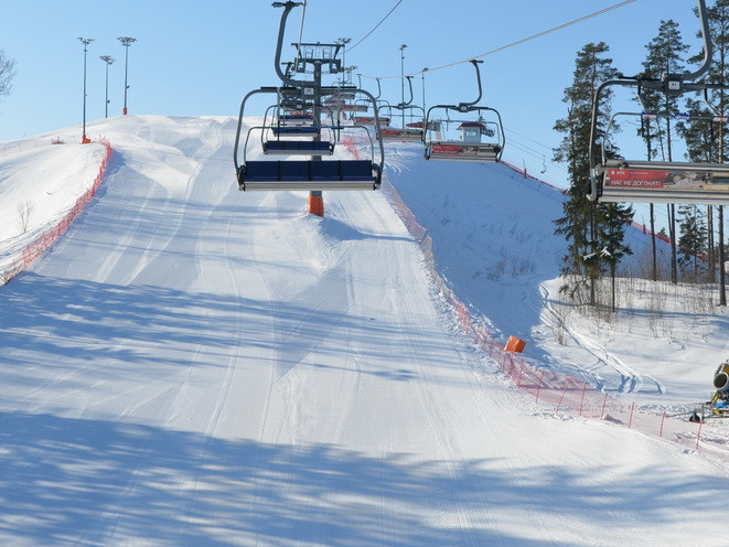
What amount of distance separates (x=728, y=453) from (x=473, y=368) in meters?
10.1

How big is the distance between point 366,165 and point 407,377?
12.2 m

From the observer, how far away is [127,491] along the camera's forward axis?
15518mm

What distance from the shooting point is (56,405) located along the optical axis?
2110cm

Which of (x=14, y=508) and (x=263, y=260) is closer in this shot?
(x=14, y=508)

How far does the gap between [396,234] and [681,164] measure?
32.3 metres

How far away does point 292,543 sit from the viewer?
13319mm

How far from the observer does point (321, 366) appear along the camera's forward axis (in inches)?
984

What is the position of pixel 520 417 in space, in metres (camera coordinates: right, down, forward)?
(3.86, 3.49, 20.81)

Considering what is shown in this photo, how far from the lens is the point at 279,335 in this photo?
2835 cm

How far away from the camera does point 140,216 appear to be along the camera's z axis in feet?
153

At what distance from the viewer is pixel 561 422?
792 inches

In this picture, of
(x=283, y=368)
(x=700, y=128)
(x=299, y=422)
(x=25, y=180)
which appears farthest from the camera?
(x=25, y=180)

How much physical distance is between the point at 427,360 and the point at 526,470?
971cm

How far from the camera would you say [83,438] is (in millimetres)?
18630

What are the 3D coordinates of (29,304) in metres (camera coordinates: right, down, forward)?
(-12.34, 1.06, 31.59)

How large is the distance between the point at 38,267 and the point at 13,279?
1939 millimetres

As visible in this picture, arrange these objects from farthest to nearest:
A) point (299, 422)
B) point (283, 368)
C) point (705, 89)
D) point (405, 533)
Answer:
point (283, 368), point (299, 422), point (405, 533), point (705, 89)

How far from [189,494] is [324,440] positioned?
4139 millimetres

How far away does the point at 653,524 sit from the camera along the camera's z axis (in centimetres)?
1350

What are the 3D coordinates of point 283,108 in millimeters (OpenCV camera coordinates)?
(-1489, -3091, 15321)

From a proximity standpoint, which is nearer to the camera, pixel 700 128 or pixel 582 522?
pixel 582 522

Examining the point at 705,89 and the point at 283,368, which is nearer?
the point at 705,89
